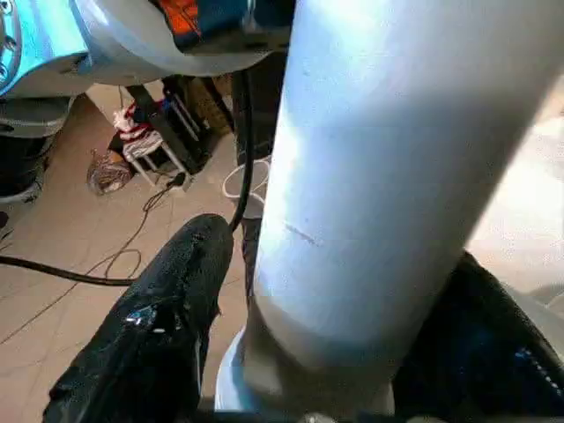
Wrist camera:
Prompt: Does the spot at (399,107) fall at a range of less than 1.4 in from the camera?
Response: nope

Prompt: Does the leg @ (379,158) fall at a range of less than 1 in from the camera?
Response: nope

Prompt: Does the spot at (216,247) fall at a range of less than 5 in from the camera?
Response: yep

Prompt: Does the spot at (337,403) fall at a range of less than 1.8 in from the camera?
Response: nope

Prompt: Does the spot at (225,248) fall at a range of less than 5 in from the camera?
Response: yep

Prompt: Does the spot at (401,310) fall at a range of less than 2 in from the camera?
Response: nope

